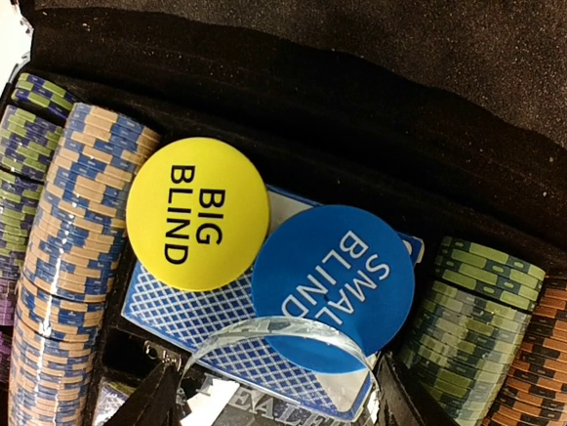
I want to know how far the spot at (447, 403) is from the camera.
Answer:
8.0 centimetres
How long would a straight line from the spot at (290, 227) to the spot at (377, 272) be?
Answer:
2.9 centimetres
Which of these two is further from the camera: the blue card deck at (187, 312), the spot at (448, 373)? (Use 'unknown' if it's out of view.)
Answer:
the blue card deck at (187, 312)
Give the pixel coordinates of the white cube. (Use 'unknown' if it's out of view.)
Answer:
unknown
